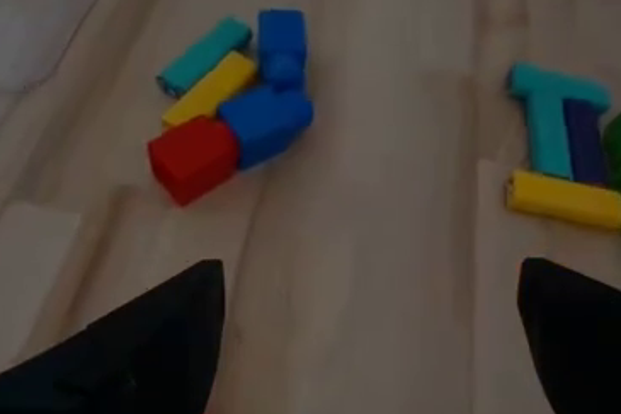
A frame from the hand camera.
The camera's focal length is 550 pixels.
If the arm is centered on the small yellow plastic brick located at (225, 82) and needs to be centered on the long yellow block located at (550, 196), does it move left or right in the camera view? right
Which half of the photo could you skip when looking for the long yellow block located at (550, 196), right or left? left
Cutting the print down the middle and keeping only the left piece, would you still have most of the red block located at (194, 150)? yes
